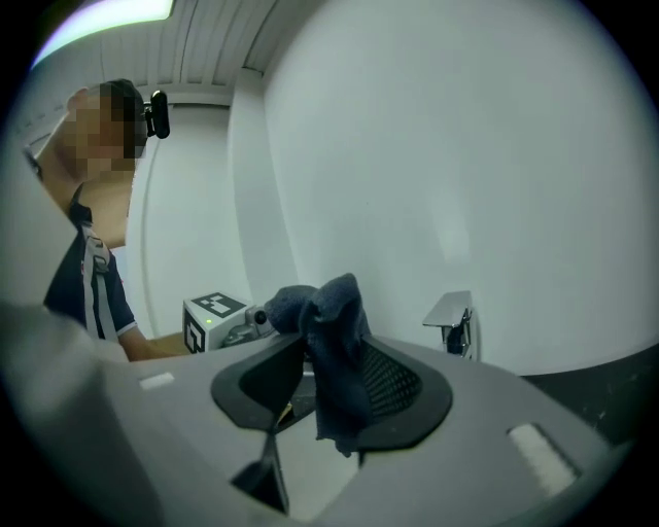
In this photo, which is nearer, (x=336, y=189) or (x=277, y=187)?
(x=336, y=189)

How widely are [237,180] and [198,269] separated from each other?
1.674 feet

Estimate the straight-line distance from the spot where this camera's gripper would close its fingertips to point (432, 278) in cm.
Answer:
24.1

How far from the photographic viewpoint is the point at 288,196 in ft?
2.029

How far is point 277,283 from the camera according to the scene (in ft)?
1.968

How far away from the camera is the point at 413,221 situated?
0.265 metres

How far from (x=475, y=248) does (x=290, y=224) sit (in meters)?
0.611

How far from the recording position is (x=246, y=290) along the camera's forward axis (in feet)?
1.888

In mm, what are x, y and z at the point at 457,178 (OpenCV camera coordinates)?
(202, -132, 191)

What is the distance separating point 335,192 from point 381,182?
0.147m

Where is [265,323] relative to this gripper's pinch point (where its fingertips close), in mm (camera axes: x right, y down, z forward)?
(-77, 26, 74)

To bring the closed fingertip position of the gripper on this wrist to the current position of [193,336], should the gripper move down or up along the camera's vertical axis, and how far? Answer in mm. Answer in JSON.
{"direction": "down", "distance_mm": 27}

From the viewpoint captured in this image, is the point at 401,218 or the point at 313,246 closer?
the point at 401,218

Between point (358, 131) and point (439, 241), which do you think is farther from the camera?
point (358, 131)

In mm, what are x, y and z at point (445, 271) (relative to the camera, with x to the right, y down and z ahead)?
(196, 17, 233)

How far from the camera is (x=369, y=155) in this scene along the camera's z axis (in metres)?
0.306

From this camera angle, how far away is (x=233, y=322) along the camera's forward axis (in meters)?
0.149

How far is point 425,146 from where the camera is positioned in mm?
215

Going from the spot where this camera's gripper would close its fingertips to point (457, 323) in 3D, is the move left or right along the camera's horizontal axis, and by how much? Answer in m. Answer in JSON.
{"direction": "right", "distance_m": 0.144}

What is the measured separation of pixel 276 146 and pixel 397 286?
0.835 meters

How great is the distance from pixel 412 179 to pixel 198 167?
4.118ft

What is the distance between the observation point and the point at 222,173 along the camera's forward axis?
2.756 ft

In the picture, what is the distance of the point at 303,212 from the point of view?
0.547 metres

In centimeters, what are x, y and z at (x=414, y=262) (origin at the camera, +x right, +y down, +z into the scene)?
(15.8, 0.4, 27.6)

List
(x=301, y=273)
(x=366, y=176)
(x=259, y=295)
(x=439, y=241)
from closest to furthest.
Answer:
(x=439, y=241) < (x=366, y=176) < (x=259, y=295) < (x=301, y=273)

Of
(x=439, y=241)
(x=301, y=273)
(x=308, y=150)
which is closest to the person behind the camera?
(x=439, y=241)

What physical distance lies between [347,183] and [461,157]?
25.6cm
